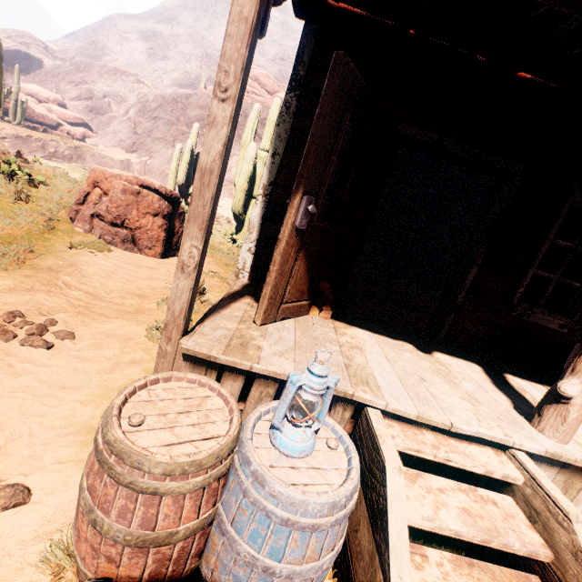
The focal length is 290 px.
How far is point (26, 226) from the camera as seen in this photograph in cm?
514

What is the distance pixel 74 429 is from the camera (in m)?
2.12

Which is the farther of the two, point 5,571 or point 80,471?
point 80,471

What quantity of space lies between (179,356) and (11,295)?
9.46 feet

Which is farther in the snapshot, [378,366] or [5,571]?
[378,366]

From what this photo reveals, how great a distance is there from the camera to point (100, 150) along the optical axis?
28734 mm

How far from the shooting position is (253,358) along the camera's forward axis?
2.07 meters

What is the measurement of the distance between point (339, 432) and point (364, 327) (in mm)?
2050

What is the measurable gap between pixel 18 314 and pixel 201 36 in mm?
91433

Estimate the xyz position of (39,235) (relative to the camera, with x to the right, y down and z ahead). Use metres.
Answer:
(-4.45, -0.97, 5.15)

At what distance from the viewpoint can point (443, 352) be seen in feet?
11.6

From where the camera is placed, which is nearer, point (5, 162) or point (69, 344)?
point (69, 344)

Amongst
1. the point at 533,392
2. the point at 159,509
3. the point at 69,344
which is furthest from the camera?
the point at 533,392

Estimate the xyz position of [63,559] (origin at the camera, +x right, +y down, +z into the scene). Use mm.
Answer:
(-1118, 1319, 1429)

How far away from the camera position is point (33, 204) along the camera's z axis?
20.4 ft

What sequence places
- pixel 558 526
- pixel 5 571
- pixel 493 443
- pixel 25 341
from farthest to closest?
pixel 25 341 → pixel 493 443 → pixel 558 526 → pixel 5 571

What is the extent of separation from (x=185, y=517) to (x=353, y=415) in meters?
1.44

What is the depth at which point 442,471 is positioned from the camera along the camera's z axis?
2.32 metres

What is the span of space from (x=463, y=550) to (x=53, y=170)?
12.4m

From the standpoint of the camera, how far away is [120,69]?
173 feet

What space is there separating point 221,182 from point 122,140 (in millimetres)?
44388

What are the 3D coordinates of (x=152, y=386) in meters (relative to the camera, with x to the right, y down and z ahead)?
(-0.73, 0.50, 1.53)

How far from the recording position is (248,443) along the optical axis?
4.37 ft
